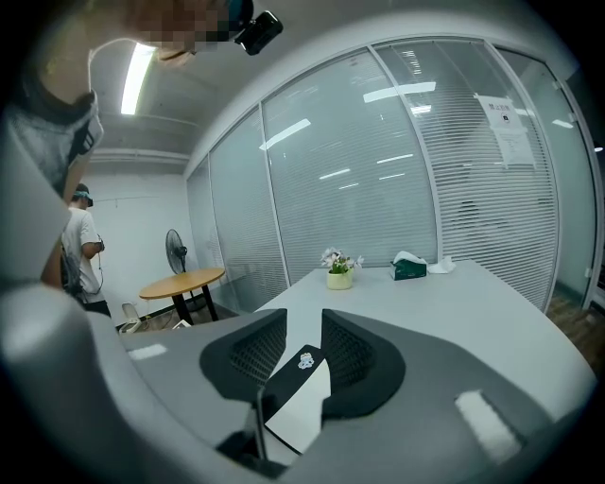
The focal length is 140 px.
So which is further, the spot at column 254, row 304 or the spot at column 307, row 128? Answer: The spot at column 254, row 304
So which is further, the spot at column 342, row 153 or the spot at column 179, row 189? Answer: The spot at column 179, row 189
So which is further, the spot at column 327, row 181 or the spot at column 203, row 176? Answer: The spot at column 203, row 176
